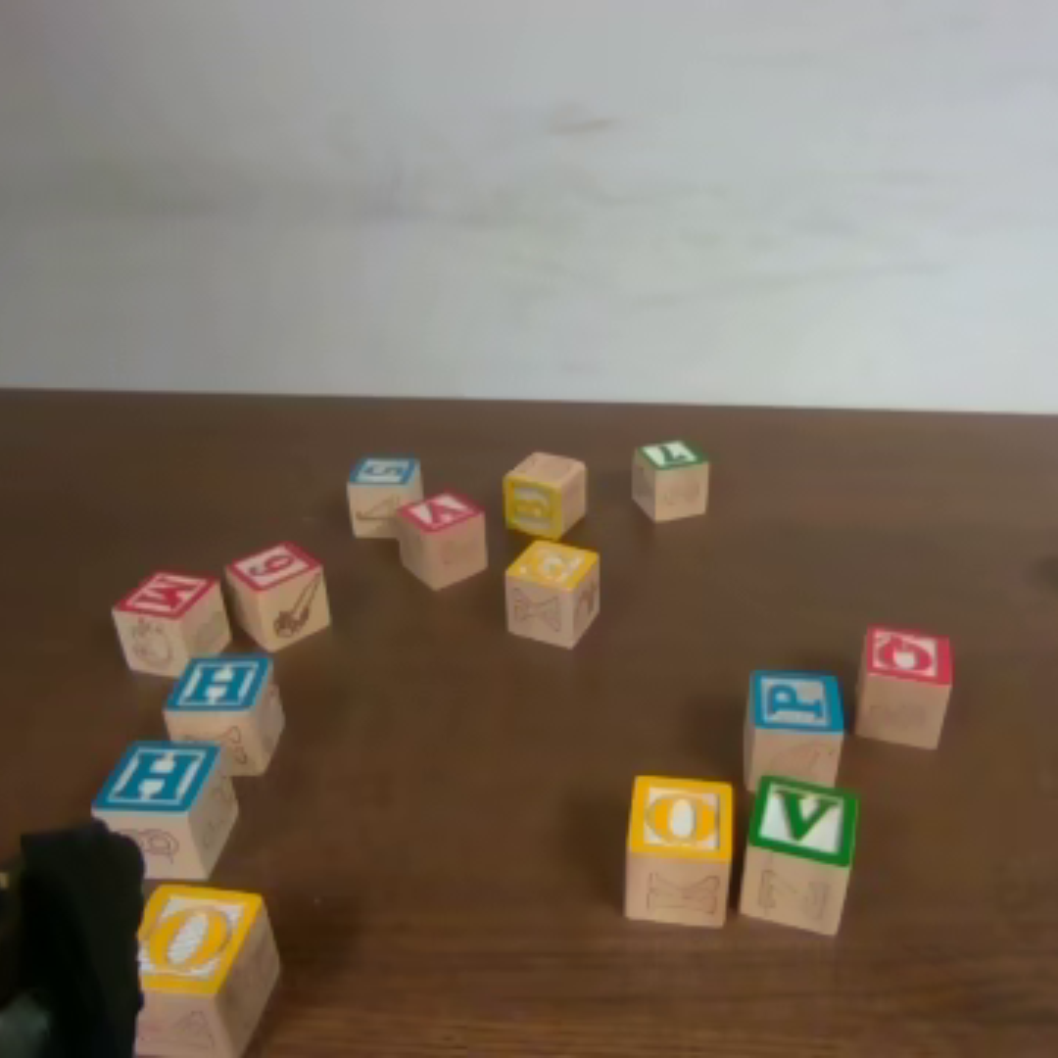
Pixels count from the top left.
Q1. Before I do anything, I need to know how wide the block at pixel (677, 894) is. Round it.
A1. 3 cm.

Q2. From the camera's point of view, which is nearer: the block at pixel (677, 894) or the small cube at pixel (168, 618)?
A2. The block.

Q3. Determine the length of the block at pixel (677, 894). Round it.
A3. 4 cm.

